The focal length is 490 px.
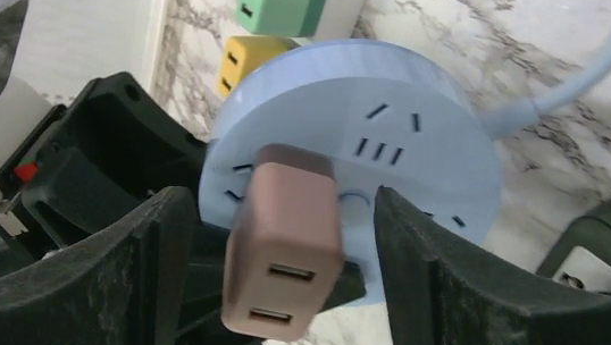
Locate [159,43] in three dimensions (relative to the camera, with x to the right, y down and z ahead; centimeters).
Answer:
(-14.9, -13.1, 49.1)

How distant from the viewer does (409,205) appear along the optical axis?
12.2 centimetres

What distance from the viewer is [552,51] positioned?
22.7 centimetres

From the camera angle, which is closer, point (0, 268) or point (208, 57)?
point (0, 268)

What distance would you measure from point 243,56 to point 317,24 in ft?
0.164

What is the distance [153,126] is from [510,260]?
0.625 ft

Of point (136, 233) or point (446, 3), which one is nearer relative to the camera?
point (136, 233)

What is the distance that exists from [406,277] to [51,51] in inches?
21.35

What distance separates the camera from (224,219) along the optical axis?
0.581ft

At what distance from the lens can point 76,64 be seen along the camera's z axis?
1.791ft

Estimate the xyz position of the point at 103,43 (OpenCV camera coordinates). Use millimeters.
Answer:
(-229, -146, 544)

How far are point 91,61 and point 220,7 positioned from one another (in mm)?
206

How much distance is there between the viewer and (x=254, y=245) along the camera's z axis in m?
0.127

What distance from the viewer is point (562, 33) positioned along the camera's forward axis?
0.222m

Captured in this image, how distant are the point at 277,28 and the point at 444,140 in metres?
0.152

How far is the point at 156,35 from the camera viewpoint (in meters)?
0.493

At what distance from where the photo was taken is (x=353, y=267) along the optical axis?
0.625ft

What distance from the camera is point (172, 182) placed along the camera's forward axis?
0.206 metres

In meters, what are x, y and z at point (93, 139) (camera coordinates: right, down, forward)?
(-0.081, -0.013, 0.187)

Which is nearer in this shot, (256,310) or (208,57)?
(256,310)

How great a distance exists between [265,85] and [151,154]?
0.069 meters

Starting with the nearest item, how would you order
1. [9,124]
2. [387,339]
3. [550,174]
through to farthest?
[9,124], [550,174], [387,339]

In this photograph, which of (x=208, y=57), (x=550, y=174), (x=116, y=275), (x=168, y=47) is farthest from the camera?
(x=168, y=47)
